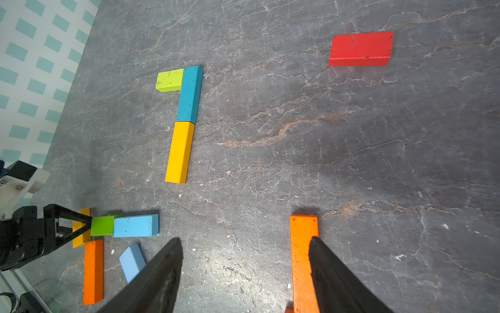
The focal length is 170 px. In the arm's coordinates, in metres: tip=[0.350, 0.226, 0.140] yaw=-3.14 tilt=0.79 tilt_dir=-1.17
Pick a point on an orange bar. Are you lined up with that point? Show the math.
Orange bar: at (303, 244)
Spot straight below the gripper: (285, 224)
Gap right in the image ~ 0.021 m
Gap up in the image ~ -0.016 m
Image right, in the arm's axes = (cos(yaw), sin(yaw)) = (cos(-3.14), sin(-3.14)) = (-1.000, -0.002)
Image up, in the arm's axes = (-sin(yaw), cos(yaw)) = (0.002, -1.000)
Move = gap right * image right + gap up * image up = 0.021 * (-1.000, -0.002) + (-0.016) * (0.002, -1.000) = (-0.021, 0.016) m
Goal = tip + move = (0.350, 0.226) + (-0.021, 0.016) = (0.329, 0.242) m
Distance to move = sqrt((-0.021)**2 + 0.016**2) = 0.026 m
Lined up (within 0.02 m)? 0.026 >= 0.02, so no
